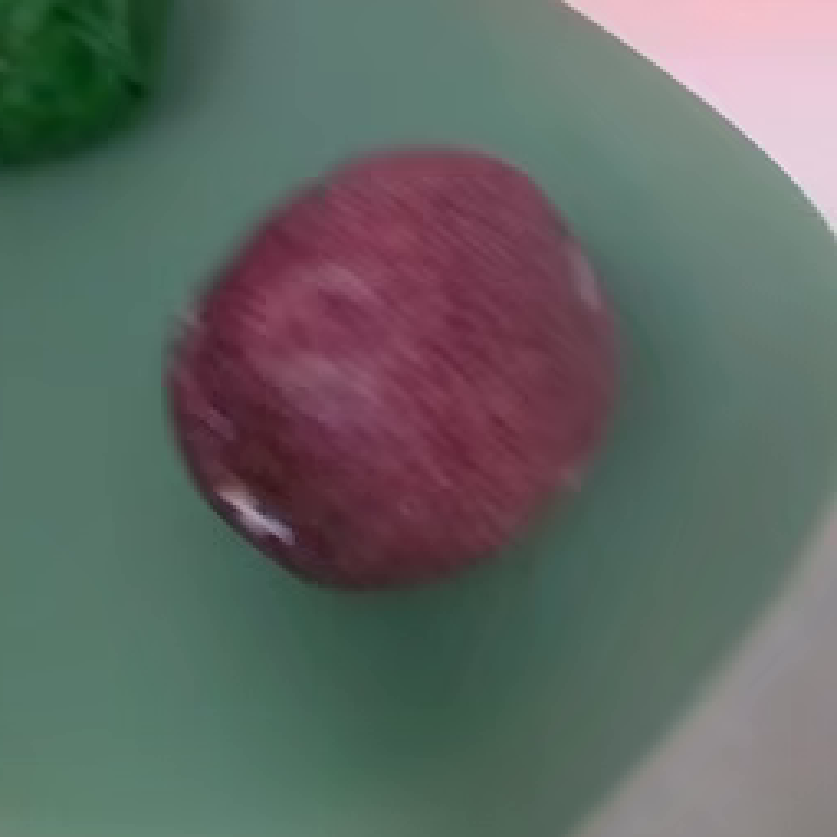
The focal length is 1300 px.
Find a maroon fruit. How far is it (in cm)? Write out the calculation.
Pixel: (395, 369)
Edge pixels: (231, 521), (561, 225)
Span in the image = sqrt((561 - 231)**2 + (521 - 225)**2) = 443 px
True span ~ 6.0 cm
Depth = focal length * true span / span in the image = 1300 * 6.0 / 443 = 17.6 cm
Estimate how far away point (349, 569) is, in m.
0.17
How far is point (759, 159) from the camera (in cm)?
24.6
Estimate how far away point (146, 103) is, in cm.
25.9
